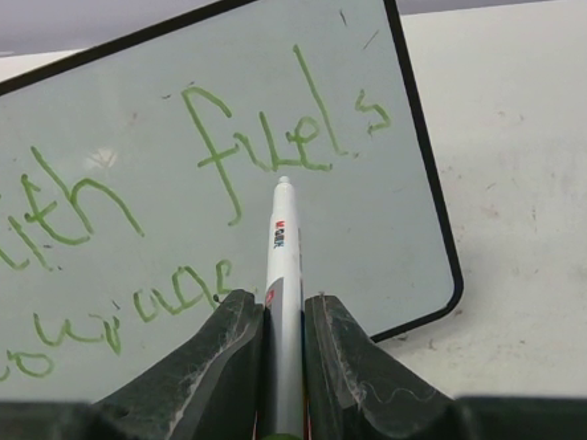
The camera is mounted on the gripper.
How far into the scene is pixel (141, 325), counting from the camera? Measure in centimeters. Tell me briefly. Close to 32.6 cm.
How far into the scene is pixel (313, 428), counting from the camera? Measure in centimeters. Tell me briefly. Close to 9.7 cm.
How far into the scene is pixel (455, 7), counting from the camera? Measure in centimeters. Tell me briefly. Close to 60.6 cm.
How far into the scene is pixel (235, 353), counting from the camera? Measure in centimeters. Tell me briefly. Close to 9.5 cm.
